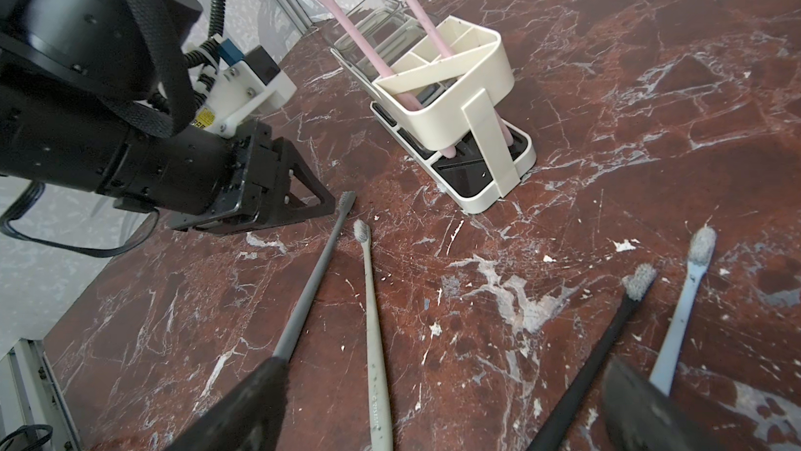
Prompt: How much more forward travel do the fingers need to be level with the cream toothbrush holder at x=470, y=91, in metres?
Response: Roughly 0.153 metres.

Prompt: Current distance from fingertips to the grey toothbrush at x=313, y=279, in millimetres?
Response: The gap is 250 millimetres.

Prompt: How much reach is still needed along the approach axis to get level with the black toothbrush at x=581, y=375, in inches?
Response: 2.4 inches along the approach axis.

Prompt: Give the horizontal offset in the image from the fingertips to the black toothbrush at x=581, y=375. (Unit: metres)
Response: About 0.079 metres to the right.

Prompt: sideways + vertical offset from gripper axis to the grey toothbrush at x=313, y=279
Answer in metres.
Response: You'd move 0.123 metres to the left and 0.127 metres down.

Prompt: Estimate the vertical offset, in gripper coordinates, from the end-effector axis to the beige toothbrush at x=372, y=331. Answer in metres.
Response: It's 0.122 metres down.

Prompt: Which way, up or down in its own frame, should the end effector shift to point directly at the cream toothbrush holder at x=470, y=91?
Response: It's up.

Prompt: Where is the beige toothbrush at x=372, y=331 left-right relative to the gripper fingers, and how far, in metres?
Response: About 0.055 metres to the left.

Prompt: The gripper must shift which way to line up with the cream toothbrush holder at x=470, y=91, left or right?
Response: Right, that's it.

